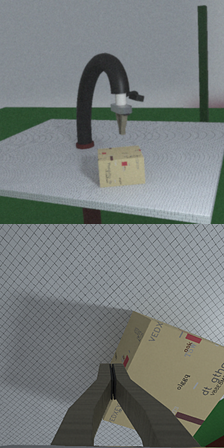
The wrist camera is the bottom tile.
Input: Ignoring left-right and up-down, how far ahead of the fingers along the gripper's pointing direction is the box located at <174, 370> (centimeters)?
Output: 4.1 centimeters.
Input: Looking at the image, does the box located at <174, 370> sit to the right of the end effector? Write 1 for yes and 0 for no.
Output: 1
